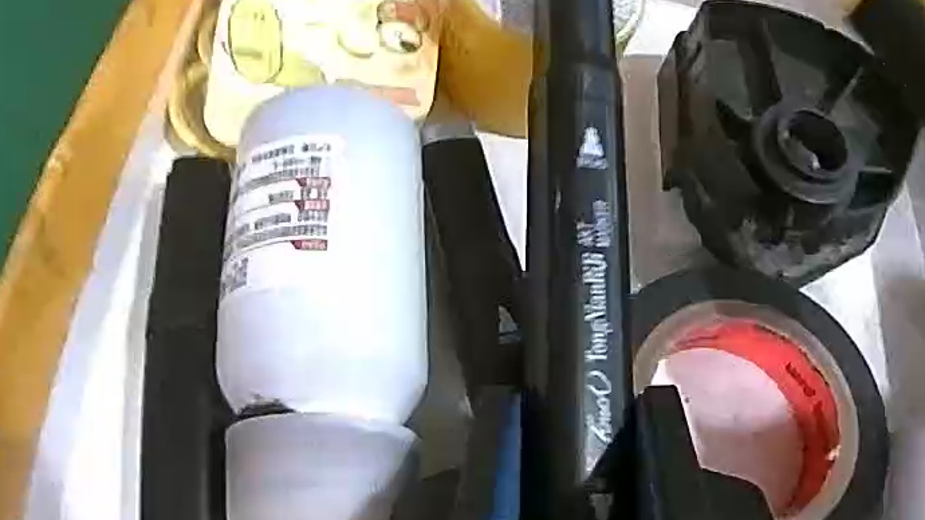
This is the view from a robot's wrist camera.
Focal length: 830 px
Q1. To help a person at the camera spot the black hub, should I tell them it's right or left of the white bottle seen at (318, 263)?
A1. Right.

Q2. Counting pixel columns from the left edge, does the black hub come before the middle column?
A2. No.

Q3. If a pan meant to centre the white bottle seen at (318, 263) went the right way but far too far, which edge of the view would the white bottle seen at (318, 263) drift toward, left or right?
A3. Right.

